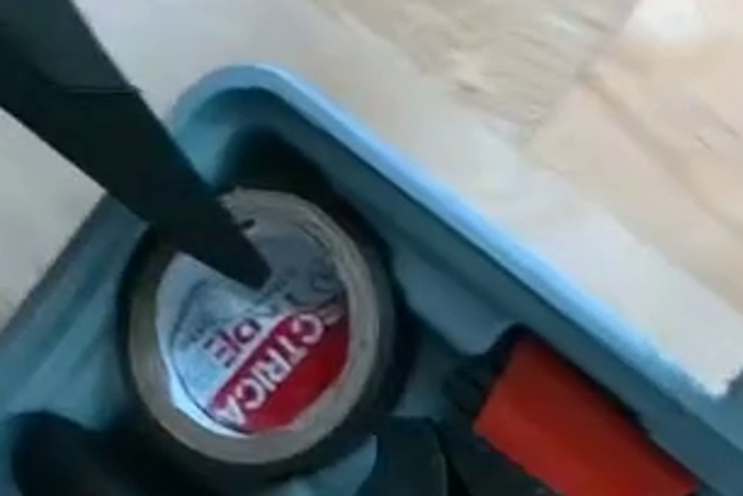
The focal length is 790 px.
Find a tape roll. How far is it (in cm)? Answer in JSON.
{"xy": [261, 365], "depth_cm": 12.3}
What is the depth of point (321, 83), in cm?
13.7
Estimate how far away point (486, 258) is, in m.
0.113
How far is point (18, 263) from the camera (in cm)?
14.8
